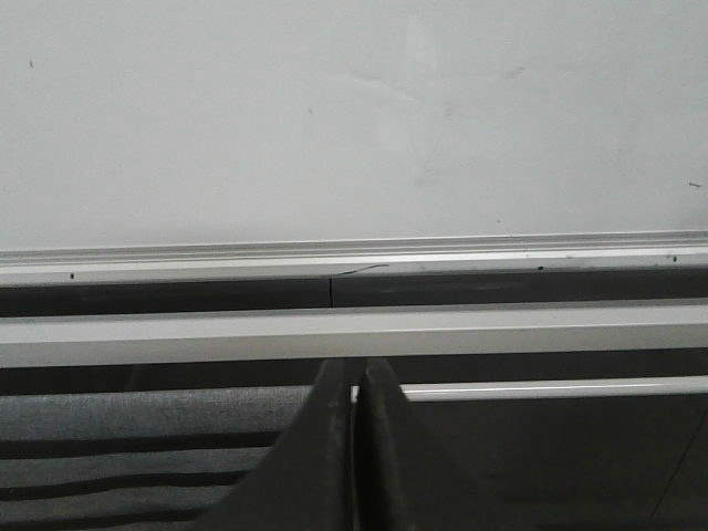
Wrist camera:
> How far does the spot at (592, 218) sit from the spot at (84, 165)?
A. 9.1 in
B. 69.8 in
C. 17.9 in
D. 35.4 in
A.
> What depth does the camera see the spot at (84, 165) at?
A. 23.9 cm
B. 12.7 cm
A.
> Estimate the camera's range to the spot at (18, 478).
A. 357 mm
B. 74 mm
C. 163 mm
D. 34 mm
A.
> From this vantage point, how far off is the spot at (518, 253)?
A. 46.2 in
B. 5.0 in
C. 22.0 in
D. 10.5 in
D.
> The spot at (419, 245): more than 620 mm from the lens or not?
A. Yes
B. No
B.
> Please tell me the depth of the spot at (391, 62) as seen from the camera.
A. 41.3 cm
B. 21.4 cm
B.
